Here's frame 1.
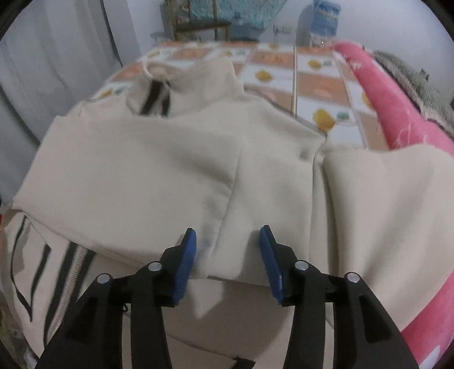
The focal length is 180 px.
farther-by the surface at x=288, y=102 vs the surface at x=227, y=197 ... 9.2 cm
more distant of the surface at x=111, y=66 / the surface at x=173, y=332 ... The surface at x=111, y=66
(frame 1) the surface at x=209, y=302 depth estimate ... 11.5 cm
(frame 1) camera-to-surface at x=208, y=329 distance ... 10.3 cm
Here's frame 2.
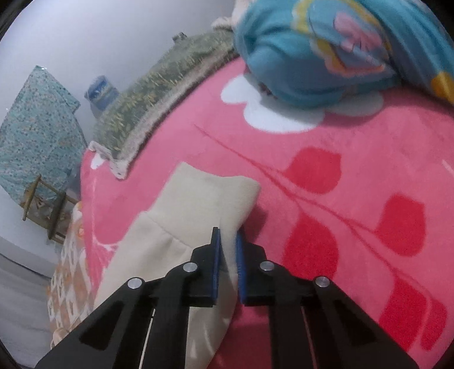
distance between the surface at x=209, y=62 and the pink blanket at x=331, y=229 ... 41.0 cm
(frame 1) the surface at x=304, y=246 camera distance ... 13.2 cm
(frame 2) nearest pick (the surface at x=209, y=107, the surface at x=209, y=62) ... The surface at x=209, y=107
